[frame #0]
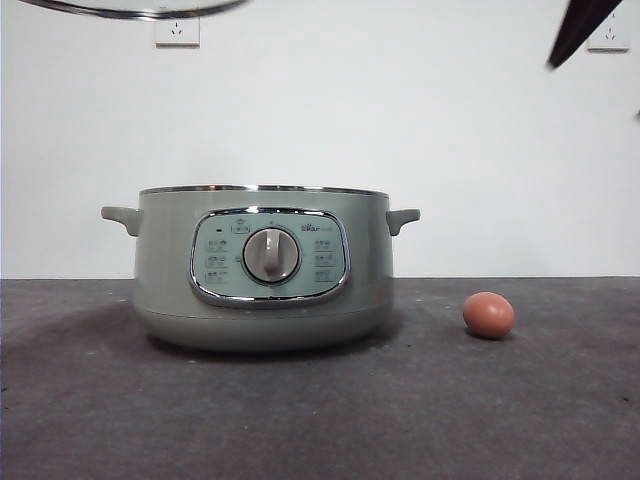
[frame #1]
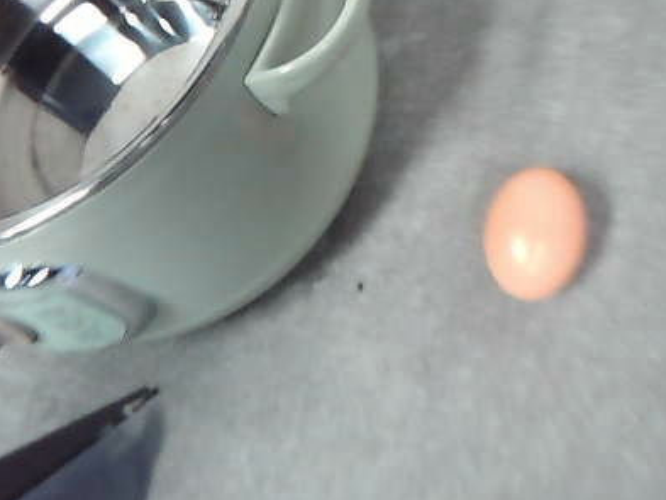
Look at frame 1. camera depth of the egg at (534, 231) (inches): 12.5
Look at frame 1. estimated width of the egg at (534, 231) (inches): 1.8
